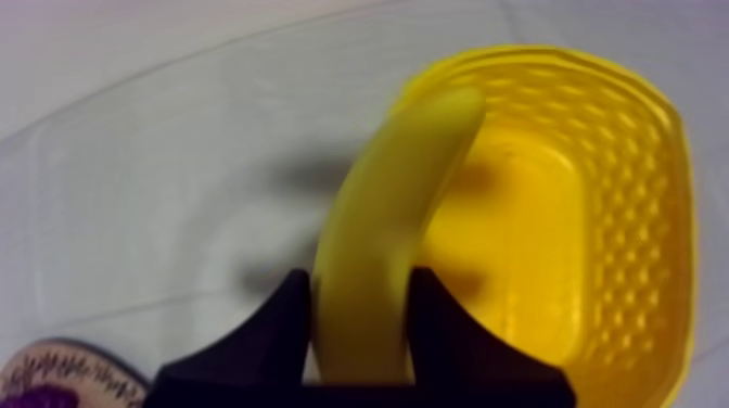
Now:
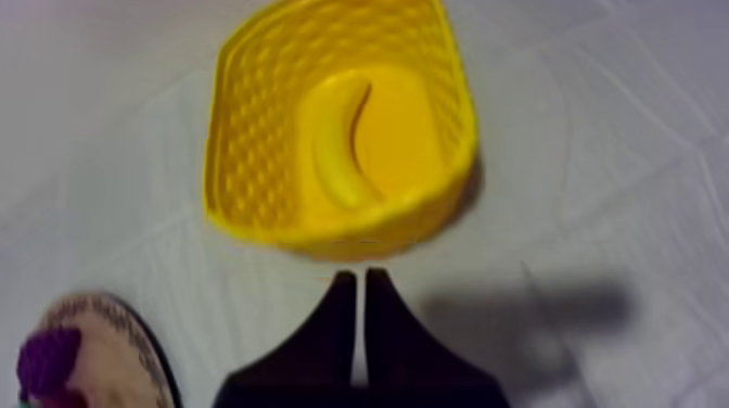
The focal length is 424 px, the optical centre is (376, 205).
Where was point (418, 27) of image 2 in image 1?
[620, 134]
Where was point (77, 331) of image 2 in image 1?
[75, 396]
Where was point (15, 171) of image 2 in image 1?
out of view
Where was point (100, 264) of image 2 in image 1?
[98, 307]
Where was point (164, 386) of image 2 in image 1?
out of view
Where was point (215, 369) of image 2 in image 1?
out of view
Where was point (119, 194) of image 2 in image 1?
[123, 208]
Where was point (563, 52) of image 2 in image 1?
[702, 178]
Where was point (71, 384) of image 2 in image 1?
out of view
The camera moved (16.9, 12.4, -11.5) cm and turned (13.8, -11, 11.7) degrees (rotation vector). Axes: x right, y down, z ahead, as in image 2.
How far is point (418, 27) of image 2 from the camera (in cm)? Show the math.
In image 1: (620, 134)
Lens distortion: too large to triangulate
Depth: about 34.0 cm
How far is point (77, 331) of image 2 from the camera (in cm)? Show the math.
In image 1: (75, 396)
Lens distortion: too large to triangulate
Depth: about 36.5 cm
